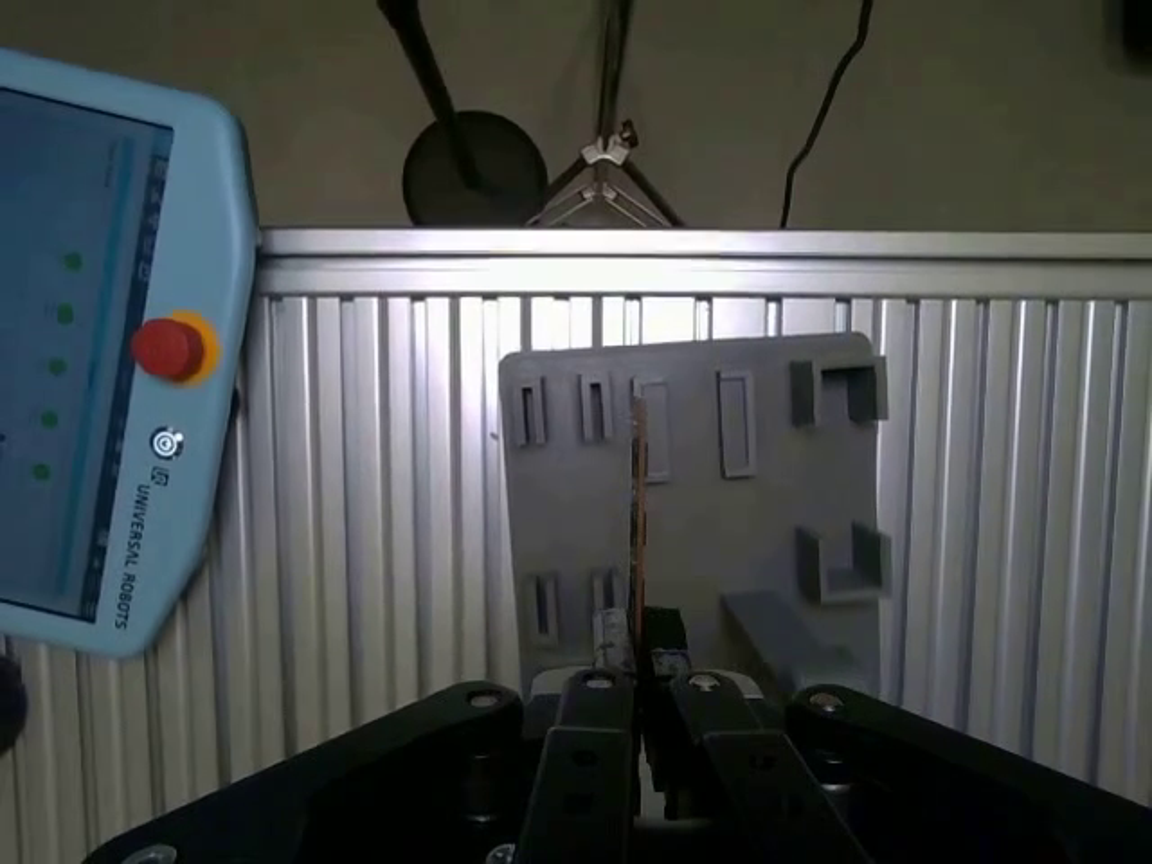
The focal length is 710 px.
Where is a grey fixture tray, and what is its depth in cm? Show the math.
Position in the image: (765, 544)
Edges: (512, 528), (875, 511)
Span in pixels = sqrt((875 - 512)**2 + (528 - 511)**2) = 363 px
True span ~ 20.5 cm
Distance from the camera = focal length * true span / span in pixels = 710 * 20.5 / 363 = 40.1 cm
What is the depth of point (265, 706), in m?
0.411
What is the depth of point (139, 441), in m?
0.360
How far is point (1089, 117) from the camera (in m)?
1.266
